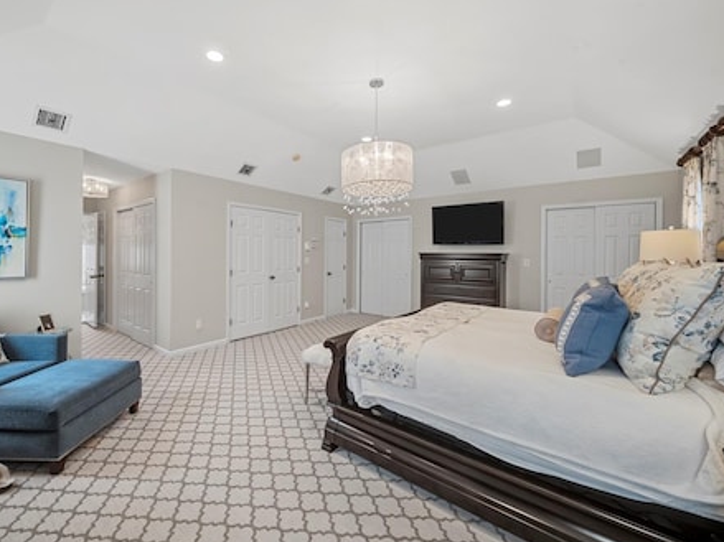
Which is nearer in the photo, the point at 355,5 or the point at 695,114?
the point at 355,5

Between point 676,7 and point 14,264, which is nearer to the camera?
point 676,7

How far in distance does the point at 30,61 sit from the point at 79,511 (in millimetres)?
2988

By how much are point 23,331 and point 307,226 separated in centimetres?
391

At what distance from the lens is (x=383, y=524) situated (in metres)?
1.71

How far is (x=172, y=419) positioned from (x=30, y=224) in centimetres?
227

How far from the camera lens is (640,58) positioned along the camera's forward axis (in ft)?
7.71

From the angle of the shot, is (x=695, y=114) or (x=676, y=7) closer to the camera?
(x=676, y=7)

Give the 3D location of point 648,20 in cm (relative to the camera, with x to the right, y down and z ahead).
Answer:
(152, -137, 198)

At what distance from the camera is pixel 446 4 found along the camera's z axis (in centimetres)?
196

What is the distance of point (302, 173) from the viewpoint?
16.7ft

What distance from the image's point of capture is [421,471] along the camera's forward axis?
1862mm

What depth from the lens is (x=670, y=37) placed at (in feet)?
6.79

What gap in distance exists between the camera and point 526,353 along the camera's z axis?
189cm

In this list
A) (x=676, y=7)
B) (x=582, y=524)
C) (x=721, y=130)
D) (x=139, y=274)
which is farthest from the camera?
(x=139, y=274)

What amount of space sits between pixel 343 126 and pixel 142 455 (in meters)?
3.55

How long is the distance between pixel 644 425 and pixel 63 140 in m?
4.54

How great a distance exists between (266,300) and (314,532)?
3.87 m

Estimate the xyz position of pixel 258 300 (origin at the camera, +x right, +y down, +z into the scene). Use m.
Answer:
(-1.61, 0.41, 5.07)

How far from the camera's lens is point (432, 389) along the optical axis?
1838 millimetres

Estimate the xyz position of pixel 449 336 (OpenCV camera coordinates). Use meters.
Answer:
(0.48, 0.37, 2.13)

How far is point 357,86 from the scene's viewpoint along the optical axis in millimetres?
2944

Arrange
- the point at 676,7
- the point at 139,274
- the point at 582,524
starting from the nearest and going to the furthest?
the point at 582,524 → the point at 676,7 → the point at 139,274
